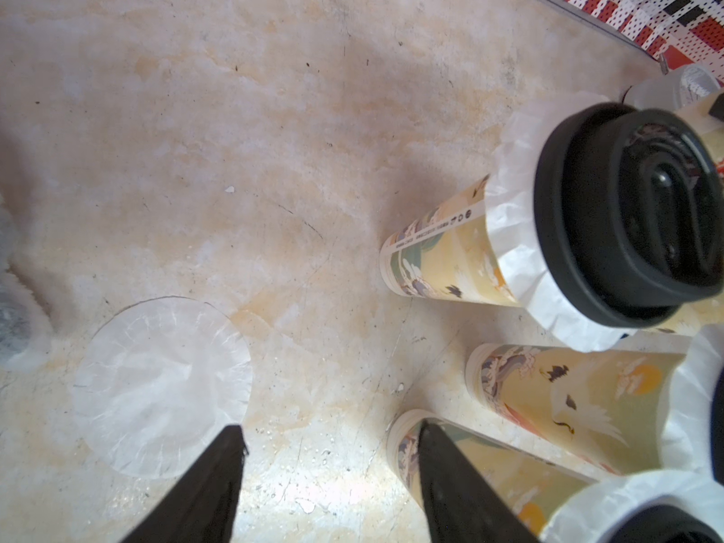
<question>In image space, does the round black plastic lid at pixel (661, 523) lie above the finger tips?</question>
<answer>no</answer>
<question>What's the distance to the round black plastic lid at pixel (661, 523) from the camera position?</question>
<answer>11 cm</answer>
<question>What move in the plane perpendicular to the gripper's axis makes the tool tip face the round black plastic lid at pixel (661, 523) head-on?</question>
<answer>12 cm right, 4 cm down</answer>
